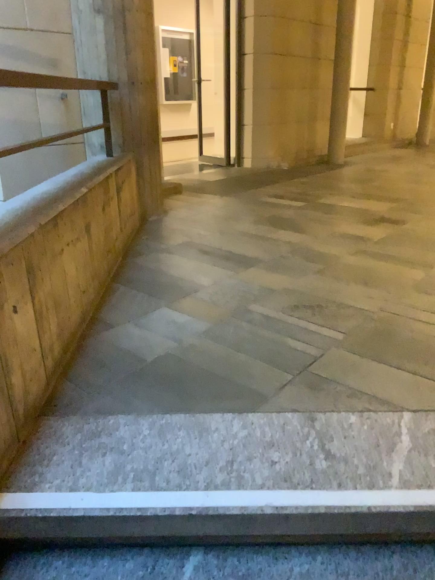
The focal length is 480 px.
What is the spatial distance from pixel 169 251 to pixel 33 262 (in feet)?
4.69

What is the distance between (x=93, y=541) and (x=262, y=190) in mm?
3933

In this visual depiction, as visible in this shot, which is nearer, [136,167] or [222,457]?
[222,457]

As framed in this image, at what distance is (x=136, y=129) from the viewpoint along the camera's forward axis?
10.8 ft

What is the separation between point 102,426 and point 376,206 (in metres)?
3.31

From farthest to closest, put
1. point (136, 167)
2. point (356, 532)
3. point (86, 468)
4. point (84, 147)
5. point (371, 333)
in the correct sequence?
point (84, 147) → point (136, 167) → point (371, 333) → point (86, 468) → point (356, 532)

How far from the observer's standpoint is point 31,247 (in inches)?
56.1

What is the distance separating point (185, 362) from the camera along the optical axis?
5.55 feet

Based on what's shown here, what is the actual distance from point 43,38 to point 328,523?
3.79 meters

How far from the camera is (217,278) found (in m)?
2.43

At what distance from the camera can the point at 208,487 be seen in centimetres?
114

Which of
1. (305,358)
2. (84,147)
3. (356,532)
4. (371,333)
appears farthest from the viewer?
(84,147)

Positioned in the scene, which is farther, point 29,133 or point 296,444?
point 29,133

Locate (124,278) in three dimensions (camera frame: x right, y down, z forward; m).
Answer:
(-0.47, -0.03, 2.44)

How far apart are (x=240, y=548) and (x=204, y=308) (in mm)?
1080

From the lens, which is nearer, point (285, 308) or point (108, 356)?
point (108, 356)

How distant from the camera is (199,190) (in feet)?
15.0

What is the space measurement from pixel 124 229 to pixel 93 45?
1297mm

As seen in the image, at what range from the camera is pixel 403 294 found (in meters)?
2.26

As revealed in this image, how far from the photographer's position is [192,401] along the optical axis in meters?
1.48

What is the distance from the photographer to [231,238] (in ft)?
10.2

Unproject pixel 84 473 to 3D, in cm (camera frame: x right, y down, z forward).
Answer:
(-33, 48, 121)

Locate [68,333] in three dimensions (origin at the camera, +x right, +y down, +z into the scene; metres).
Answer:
(-0.53, 0.18, 1.72)
